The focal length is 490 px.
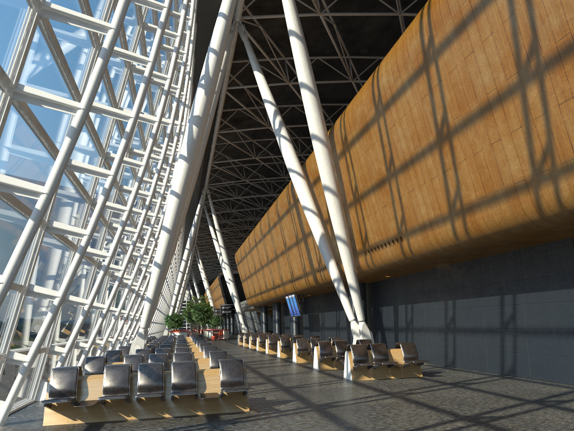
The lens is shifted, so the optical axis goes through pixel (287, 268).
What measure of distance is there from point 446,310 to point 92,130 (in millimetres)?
10908

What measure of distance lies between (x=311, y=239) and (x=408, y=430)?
50.5 feet

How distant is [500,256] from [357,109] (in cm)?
570

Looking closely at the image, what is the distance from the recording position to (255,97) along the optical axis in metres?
33.5

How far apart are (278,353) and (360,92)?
11582 millimetres

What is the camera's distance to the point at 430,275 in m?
16.0

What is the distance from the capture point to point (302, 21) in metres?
26.2

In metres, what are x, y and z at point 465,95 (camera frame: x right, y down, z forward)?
(3.48, -3.39, 9.64)

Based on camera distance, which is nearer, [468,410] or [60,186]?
[468,410]

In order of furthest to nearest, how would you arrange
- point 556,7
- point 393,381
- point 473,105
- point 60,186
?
point 393,381 → point 473,105 → point 60,186 → point 556,7

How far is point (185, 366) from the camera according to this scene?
8424 mm

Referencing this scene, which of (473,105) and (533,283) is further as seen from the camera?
(533,283)

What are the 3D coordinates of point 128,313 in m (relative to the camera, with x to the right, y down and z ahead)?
(-6.01, 1.67, 18.68)

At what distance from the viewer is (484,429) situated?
21.3 ft

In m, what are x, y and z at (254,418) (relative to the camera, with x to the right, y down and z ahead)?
(-0.52, 2.34, 7.77)

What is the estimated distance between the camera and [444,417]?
24.1ft

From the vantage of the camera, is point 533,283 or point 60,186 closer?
point 60,186

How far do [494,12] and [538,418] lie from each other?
6.64m

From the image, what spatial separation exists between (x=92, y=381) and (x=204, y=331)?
42838mm

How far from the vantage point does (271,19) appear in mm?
25567

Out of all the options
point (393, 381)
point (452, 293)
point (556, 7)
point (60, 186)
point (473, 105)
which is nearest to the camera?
point (556, 7)

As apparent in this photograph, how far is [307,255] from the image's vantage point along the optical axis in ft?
74.9

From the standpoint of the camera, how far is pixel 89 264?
1292 centimetres
